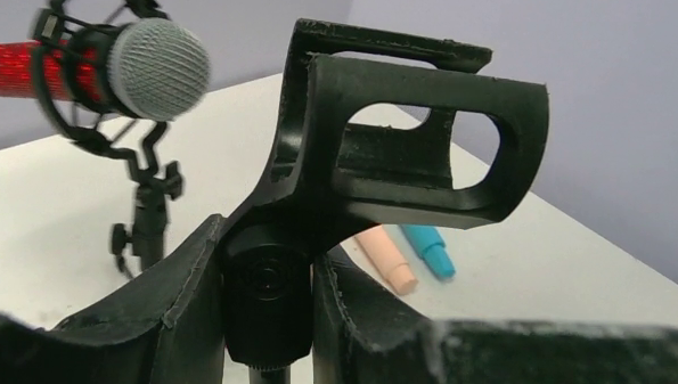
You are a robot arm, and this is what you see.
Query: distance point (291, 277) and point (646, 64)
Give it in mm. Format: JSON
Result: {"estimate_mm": 690}
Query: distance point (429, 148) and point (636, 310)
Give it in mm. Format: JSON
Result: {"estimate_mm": 618}
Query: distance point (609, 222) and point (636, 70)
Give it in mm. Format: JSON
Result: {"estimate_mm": 218}
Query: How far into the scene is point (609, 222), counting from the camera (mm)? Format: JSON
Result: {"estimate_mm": 746}
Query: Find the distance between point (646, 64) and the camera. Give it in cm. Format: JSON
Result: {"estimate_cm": 64.7}
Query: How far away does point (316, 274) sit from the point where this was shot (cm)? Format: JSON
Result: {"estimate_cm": 10.2}
